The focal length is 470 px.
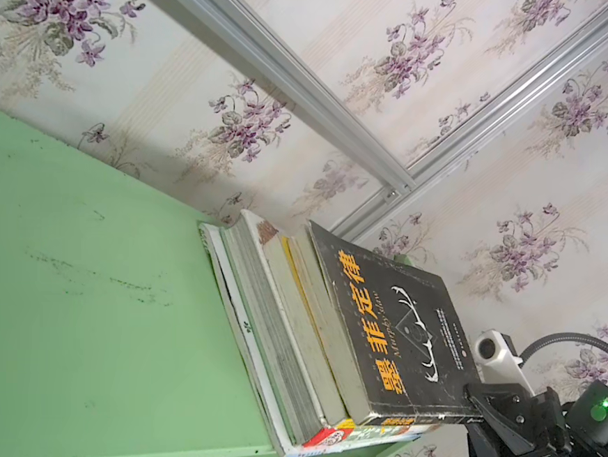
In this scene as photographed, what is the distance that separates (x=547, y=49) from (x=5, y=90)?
722mm

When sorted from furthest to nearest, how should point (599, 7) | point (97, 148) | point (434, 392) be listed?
point (599, 7) → point (97, 148) → point (434, 392)

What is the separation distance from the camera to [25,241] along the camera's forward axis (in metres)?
0.256

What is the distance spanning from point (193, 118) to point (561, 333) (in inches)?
23.89

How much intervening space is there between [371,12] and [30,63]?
1.145 ft

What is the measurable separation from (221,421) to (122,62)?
0.357 m

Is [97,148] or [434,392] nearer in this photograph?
[434,392]

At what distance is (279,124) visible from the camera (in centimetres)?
64.8

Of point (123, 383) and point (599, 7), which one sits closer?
point (123, 383)

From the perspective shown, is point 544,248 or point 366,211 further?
point 366,211

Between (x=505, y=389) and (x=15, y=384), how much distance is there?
0.408 metres

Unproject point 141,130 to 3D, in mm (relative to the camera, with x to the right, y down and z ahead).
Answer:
(-174, -96, 566)

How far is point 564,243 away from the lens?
0.715 meters

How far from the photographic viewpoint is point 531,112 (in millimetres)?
782

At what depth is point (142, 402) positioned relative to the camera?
0.796 feet

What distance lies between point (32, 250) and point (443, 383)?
30.9cm

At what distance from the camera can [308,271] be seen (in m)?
0.355

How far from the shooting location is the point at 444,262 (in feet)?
2.654

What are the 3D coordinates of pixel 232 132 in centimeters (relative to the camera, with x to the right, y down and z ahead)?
(-8.3, -10.8, 62.7)

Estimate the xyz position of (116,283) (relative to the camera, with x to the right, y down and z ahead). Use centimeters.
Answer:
(-10.5, 3.2, 28.4)

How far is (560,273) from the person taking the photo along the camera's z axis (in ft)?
2.327

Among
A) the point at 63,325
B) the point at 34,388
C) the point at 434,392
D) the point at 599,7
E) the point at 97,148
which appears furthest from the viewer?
the point at 599,7

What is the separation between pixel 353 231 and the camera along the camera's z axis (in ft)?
2.900
